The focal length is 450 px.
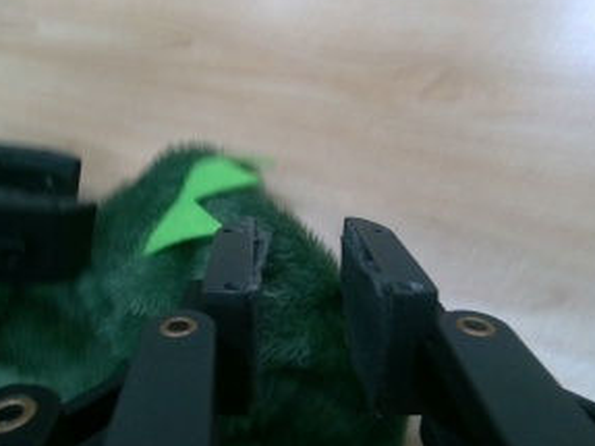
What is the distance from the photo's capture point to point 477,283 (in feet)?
0.405

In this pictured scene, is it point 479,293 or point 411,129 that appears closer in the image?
point 479,293

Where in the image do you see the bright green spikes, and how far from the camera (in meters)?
(185,220), 0.095 meters

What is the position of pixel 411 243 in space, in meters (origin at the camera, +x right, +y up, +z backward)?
(0.032, -0.006, -0.132)

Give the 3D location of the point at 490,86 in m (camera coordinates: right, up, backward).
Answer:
(0.061, 0.044, -0.149)

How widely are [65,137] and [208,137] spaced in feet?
0.220

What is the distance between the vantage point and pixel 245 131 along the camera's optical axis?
0.535 ft

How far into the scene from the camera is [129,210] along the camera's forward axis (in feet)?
0.372

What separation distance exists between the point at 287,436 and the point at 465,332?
1.46 inches

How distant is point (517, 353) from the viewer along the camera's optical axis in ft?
0.211

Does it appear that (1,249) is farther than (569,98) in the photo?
No

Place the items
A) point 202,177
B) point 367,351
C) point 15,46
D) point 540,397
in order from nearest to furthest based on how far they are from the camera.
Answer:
point 540,397 < point 367,351 < point 202,177 < point 15,46

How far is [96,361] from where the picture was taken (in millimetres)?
113

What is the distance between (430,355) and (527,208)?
0.078 meters

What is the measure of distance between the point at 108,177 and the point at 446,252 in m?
0.123

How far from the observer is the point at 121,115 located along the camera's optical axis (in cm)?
18.1

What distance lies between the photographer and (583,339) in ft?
0.369

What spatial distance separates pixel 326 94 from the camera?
0.533ft
